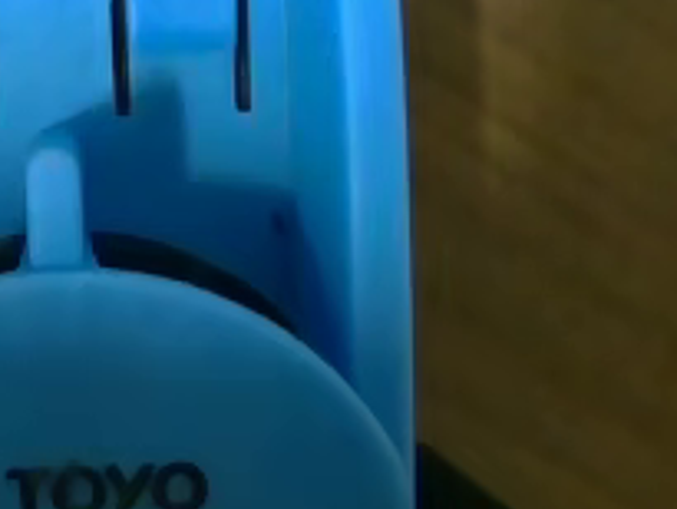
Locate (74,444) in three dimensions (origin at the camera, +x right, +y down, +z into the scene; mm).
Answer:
(-17, 12, 69)

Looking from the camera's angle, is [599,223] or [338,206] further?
[599,223]

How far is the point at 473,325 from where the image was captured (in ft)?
0.378

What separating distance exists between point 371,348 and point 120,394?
1.9cm

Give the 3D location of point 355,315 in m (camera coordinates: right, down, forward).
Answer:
(0.001, 0.004, 0.078)

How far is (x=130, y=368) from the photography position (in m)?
0.069

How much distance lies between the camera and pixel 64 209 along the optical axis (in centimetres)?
7.1

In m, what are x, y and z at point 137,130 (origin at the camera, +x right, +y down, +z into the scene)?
(-0.016, -0.010, 0.084)

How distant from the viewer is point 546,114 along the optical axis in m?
0.114

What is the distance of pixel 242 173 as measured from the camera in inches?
3.40

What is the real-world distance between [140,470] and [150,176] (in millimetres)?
25

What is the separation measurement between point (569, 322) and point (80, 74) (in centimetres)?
6.0

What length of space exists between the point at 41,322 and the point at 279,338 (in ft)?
0.051

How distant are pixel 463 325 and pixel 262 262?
0.109 feet

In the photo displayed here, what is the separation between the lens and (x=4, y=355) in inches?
2.63

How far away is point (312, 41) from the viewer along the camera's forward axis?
0.081 m

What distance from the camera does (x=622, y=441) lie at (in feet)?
0.399

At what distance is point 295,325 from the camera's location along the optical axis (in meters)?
0.088
